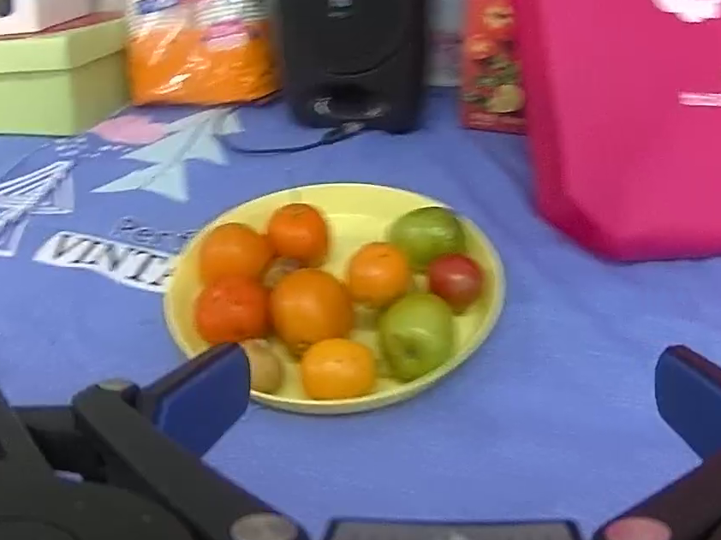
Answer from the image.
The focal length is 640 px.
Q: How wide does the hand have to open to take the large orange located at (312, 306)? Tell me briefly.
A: Approximately 3.9 cm.
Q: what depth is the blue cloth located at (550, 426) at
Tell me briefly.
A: Approximately 27.1 cm.
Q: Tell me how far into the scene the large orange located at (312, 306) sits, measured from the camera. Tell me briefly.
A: Its depth is about 29.0 cm.
